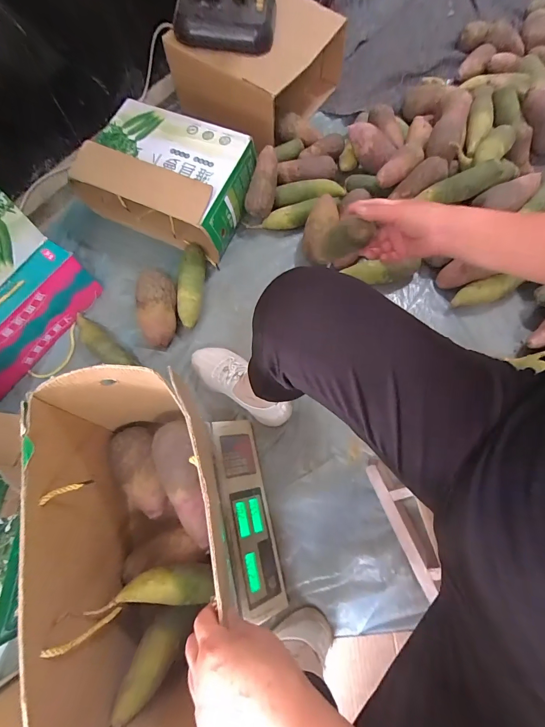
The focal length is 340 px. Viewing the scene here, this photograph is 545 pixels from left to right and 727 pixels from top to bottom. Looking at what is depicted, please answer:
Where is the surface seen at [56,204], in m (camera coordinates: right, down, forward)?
(-0.570, -0.419, 0.894)

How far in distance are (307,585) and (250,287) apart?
0.64m

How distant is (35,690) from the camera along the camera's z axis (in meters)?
0.29

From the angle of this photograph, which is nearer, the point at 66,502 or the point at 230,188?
the point at 66,502

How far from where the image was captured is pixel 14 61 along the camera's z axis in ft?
2.52

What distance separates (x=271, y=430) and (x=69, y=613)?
0.42m

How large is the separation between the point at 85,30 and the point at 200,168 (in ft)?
2.08

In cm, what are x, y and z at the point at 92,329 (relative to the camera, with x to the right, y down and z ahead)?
(-40.5, -7.6, 76.4)

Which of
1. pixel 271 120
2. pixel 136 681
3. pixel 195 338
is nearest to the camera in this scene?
pixel 136 681

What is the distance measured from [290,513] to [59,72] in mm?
1172

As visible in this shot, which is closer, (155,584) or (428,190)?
(155,584)

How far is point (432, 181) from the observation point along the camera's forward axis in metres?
0.80

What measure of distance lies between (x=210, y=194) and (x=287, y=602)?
0.82m

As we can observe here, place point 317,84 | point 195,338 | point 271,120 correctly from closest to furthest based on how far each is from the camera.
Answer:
point 195,338 → point 271,120 → point 317,84

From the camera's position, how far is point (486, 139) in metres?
0.79

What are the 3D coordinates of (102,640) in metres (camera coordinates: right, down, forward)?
(-0.202, 0.329, 0.403)

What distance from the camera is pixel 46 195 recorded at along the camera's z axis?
0.89 metres

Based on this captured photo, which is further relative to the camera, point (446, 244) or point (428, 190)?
point (428, 190)

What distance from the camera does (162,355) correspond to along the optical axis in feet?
2.51

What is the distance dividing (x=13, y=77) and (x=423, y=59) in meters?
1.15

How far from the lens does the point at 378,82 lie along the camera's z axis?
1.09m

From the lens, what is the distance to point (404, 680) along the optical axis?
1.168ft

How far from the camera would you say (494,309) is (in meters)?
0.79
